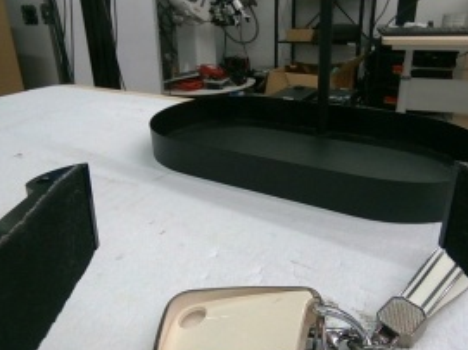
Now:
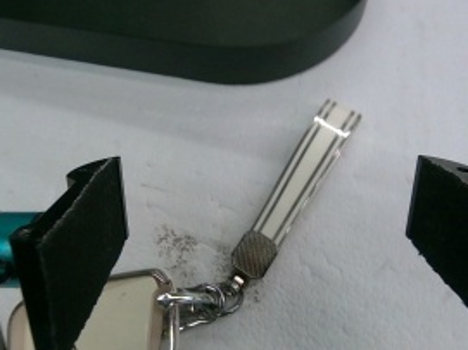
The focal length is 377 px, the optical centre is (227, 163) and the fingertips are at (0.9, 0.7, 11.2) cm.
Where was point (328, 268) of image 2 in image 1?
out of view
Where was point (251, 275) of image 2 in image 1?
[399, 330]
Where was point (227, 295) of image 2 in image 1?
[373, 342]
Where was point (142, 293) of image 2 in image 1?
[296, 301]
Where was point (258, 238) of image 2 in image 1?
[405, 303]
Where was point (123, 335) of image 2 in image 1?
[276, 328]
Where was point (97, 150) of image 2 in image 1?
[256, 235]
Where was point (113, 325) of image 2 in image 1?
[265, 319]
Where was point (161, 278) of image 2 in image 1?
[314, 293]
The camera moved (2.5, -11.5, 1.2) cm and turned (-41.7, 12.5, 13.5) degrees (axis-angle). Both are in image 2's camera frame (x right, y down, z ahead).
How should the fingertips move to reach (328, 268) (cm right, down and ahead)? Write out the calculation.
In image 1: out of view, so can't triangulate
Depth ≈ 16.5 cm
Right of the camera = (x − centre x) × depth / focal length = (328 − 227) × 16.5 / 377 = 4.4 cm
Down from the camera = (y − centre y) × depth / focal length = (268 − 163) × 16.5 / 377 = 4.6 cm
Offset = (right, down, depth) − fingertips = (4.4, 4.6, 16.5) − (0.9, 0.7, 11.2) = (3.5, 3.9, 5.3) cm
If I closed now, would that point be between the fingertips? no
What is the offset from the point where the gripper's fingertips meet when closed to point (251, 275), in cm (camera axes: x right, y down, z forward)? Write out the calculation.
In image 1: (399, 330)
Lens distortion: small
Corrected for the turn = (399, 330) rotated by (41.7, -12.5, -13.5) degrees = (303, 9)
Parallax in y = 9 − 275 = -266 px
Pixels from centre = 9 − 163 = -154 px
Depth = (focal length × move down − pixels from centre × move ahead) / parallax = (377 × (-11.5) − (-154) × 1.2) / (-266) = (-4335.5 − (-184.8)) / (-266) = -4150.7 / (-266) = 15.6 cm
Right of the camera = (x − centre x) × depth / focal length = (251 − 227) × 15.6 / 377 = 1.0 cm
Down from the camera = (y − centre y) × depth / focal length = (275 − 163) × 15.6 / 377 = 4.6 cm
Offset = (right, down, depth) − fingertips = (1.0, 4.6, 15.6) − (0.9, 0.7, 11.2) = (0.1, 3.9, 4.4) cm
If I closed now, would that point be between the fingertips? no
